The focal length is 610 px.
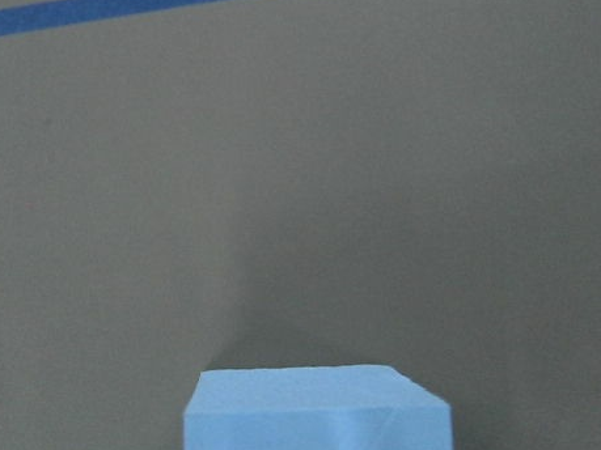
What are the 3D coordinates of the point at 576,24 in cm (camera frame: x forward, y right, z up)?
(21.9, 9.8, 7.1)

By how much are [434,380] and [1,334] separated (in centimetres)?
14.1

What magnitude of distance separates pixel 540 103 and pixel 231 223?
11.5 centimetres

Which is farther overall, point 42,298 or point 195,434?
point 42,298

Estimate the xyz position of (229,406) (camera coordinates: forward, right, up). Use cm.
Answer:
(14.1, -1.6, -4.2)

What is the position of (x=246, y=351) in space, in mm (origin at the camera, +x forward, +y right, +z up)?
(199, -18, -41)

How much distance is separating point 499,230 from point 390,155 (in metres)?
0.044

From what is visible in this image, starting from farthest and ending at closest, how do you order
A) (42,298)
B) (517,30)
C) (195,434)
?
(517,30) > (42,298) > (195,434)

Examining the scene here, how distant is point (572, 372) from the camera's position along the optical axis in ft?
0.683

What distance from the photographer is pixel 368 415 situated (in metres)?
0.137

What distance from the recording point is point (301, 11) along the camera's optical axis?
21.1 centimetres

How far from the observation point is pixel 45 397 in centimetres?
19.3

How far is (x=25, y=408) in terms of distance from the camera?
7.55 inches

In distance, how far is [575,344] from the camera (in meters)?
0.209

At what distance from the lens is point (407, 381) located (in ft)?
0.563

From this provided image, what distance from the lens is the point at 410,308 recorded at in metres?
0.205

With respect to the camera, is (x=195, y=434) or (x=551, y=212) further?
(x=551, y=212)

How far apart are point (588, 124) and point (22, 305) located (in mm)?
201

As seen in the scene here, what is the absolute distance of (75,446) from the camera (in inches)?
7.57

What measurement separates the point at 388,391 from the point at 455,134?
0.318 feet

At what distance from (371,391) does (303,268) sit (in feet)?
0.186

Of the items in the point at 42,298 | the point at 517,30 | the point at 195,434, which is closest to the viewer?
the point at 195,434

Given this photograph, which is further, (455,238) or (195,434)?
(455,238)
